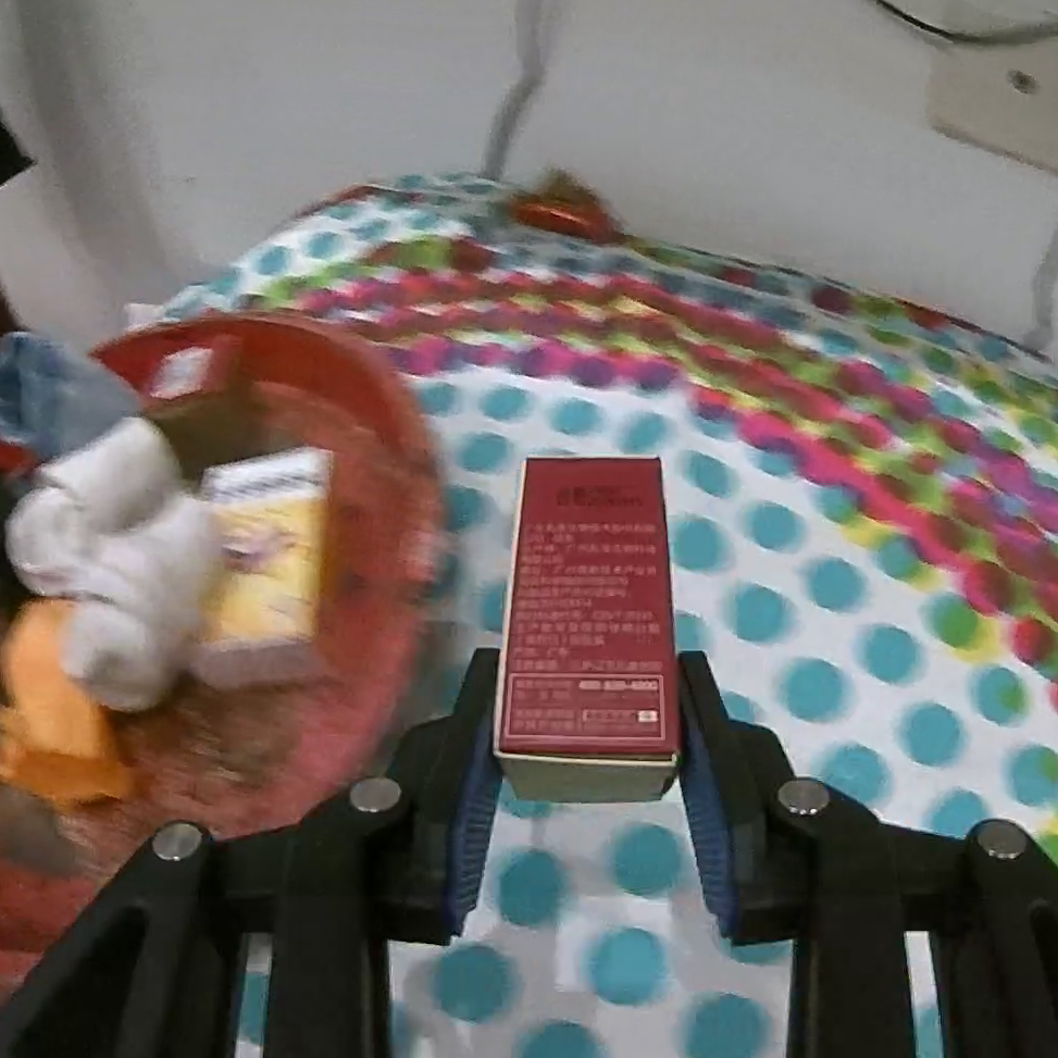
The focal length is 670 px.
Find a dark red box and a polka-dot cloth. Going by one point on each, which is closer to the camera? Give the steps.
Dark red box: at (587, 609), depth ≈ 10.8 cm
Polka-dot cloth: at (870, 609), depth ≈ 23.0 cm
Depths: 10.8 < 23.0
Closer: dark red box
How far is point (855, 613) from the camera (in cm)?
22.9
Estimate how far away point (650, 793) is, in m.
0.106
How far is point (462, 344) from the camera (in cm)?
34.5
